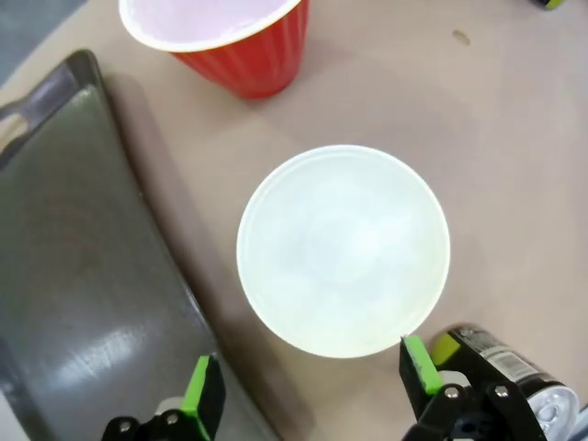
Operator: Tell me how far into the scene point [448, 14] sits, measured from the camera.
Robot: 20.5 cm.
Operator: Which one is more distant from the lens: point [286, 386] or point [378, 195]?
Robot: Point [286, 386].
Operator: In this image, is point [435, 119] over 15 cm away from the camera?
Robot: Yes.
